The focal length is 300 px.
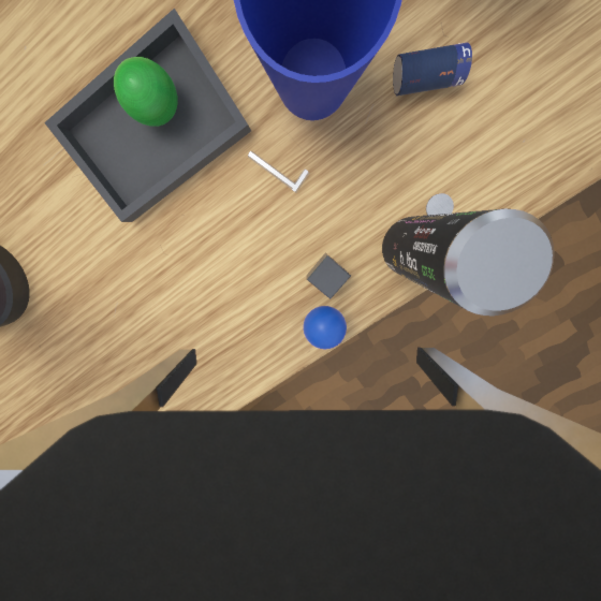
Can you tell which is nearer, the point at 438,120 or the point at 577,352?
the point at 438,120

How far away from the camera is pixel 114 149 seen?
25.4cm

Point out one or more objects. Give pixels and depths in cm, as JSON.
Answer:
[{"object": "hex key", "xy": [278, 174], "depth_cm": 25.4}, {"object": "can", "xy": [473, 257], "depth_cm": 14.2}, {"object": "coin", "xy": [439, 204], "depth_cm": 26.1}, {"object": "cube", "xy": [327, 276], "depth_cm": 25.3}, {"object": "ball", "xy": [324, 327], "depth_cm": 25.2}, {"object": "tray", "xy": [143, 149], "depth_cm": 25.3}]

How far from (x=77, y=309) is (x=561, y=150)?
0.465 metres

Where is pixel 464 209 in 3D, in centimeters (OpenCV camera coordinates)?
(14.6, -8.1, 26.3)

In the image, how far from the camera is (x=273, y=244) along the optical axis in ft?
0.899

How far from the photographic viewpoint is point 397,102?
244 mm

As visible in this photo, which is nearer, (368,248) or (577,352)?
(368,248)

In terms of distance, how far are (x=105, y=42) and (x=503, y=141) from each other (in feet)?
1.102

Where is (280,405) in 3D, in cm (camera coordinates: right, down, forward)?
(-7.6, 39.9, 112.8)

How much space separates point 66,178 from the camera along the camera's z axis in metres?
0.263

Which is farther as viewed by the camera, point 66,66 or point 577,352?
point 577,352

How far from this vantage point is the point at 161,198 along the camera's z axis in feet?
0.860

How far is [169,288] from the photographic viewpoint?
28.6 centimetres

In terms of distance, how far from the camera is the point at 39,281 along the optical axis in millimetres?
287

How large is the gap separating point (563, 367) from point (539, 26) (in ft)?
4.019

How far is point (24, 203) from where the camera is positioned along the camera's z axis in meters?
0.269

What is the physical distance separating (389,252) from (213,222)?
0.159m
